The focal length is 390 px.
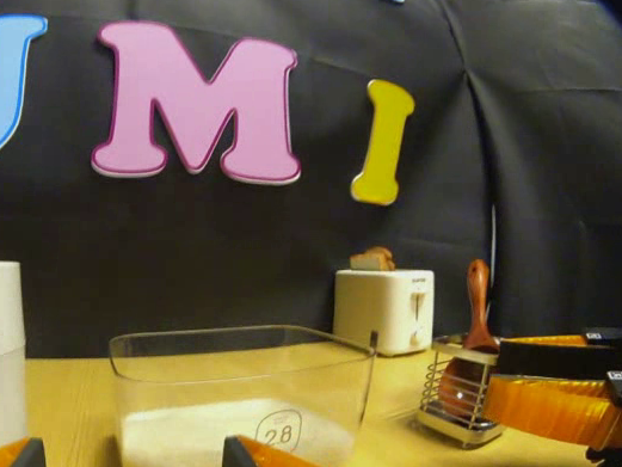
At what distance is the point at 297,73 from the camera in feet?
2.298

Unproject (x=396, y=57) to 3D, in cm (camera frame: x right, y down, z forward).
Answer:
(26.5, -48.0, 86.1)

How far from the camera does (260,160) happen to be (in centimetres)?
65.1

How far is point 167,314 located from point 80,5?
650mm

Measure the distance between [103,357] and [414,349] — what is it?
0.580 m

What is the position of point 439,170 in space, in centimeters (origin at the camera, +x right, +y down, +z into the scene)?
(34.4, -18.1, 93.7)

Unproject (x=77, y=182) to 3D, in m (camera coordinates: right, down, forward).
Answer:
(-0.336, -0.096, 0.484)

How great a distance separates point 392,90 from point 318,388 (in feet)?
2.634

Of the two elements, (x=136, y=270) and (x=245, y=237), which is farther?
(x=245, y=237)

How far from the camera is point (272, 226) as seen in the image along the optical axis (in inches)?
27.09

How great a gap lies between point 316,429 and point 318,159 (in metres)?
0.591

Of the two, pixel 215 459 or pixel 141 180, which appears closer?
pixel 215 459

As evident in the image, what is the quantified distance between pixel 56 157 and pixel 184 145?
20.3 centimetres

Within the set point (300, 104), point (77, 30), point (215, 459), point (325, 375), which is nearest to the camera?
point (215, 459)

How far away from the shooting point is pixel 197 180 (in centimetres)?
59.9

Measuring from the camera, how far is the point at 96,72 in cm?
49.3

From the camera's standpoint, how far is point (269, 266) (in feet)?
2.265

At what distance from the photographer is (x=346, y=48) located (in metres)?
0.793

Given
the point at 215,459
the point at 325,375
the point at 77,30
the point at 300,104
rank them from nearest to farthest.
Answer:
the point at 215,459 → the point at 325,375 → the point at 77,30 → the point at 300,104

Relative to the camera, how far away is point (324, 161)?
0.742m

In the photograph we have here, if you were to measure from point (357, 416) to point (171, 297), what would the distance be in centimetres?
43.9

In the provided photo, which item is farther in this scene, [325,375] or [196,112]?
[196,112]

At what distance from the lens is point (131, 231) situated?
54.2 cm
